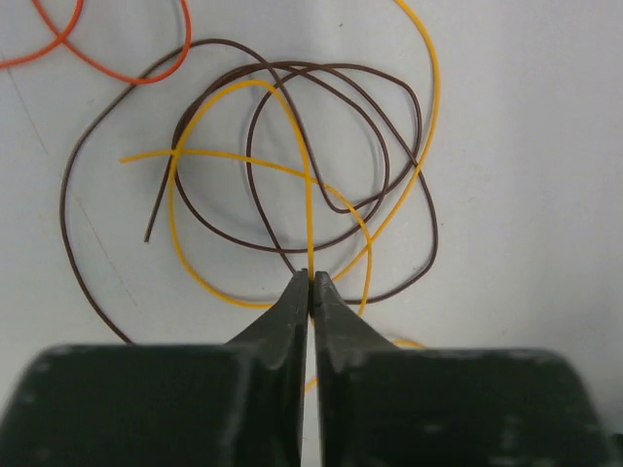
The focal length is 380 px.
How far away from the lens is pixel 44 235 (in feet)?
0.51

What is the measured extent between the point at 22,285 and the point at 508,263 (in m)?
0.23

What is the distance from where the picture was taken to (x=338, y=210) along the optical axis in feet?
0.57

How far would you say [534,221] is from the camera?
192mm

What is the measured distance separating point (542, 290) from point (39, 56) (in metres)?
0.25

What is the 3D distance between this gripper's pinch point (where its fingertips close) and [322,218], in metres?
0.04

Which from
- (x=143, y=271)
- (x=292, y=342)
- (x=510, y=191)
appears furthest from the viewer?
(x=510, y=191)

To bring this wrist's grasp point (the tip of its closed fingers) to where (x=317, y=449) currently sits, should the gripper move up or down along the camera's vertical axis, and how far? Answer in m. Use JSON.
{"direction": "down", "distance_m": 0.096}

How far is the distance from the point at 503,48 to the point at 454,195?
69 mm

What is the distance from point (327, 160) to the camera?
0.17m

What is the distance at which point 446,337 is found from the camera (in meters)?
0.20

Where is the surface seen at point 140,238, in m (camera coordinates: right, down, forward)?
(-0.074, 0.001, 0.162)

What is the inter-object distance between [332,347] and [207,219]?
0.10 m

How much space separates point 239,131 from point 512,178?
0.13 m

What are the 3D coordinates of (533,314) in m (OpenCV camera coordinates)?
(0.119, 0.042, 0.204)

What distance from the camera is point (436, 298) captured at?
0.19m

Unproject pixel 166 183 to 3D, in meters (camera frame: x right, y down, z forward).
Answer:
(-0.062, -0.022, 0.159)

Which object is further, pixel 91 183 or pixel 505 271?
pixel 505 271

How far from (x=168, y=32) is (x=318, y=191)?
8.7 cm

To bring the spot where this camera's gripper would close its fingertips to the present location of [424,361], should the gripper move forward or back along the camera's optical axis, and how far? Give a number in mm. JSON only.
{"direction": "back", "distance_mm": 115}

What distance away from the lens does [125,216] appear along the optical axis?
159mm

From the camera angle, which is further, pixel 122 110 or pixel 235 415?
pixel 122 110

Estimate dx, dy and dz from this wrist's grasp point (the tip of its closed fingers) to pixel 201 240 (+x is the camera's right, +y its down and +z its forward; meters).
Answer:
(-0.048, -0.016, 0.017)

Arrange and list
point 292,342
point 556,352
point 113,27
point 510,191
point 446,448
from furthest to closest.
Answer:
point 556,352 → point 510,191 → point 113,27 → point 292,342 → point 446,448

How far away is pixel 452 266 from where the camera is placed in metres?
0.19

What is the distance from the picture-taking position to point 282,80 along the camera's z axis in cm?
15.6

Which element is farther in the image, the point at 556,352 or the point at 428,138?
the point at 556,352
